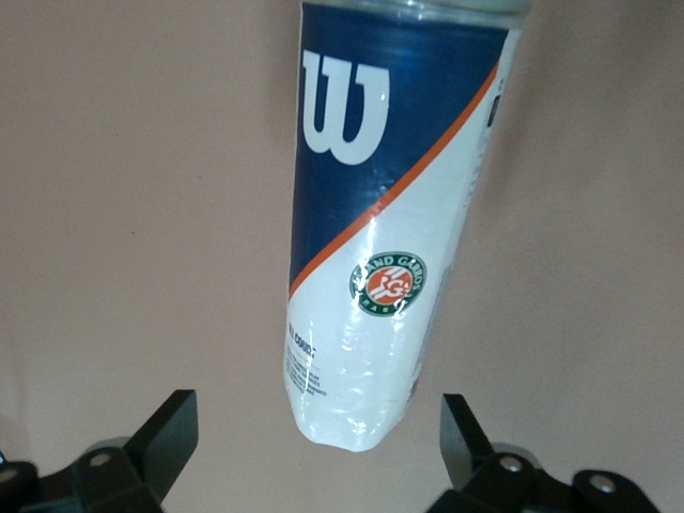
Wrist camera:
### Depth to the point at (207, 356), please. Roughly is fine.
0.31 m

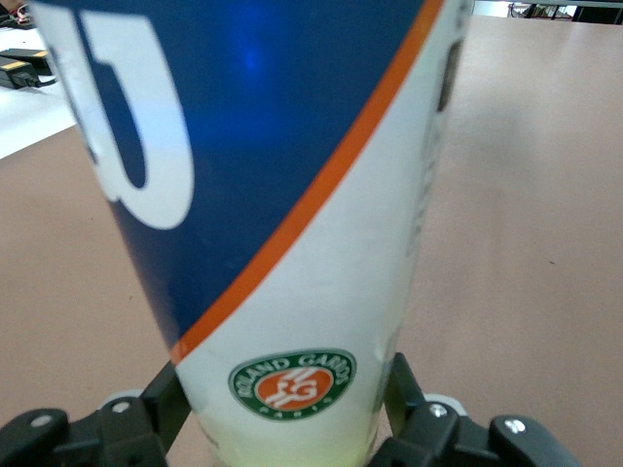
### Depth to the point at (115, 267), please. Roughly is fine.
0.30 m

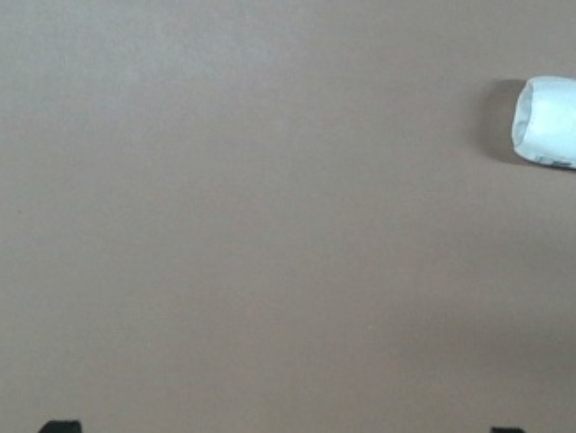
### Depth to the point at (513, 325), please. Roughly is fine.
0.65 m

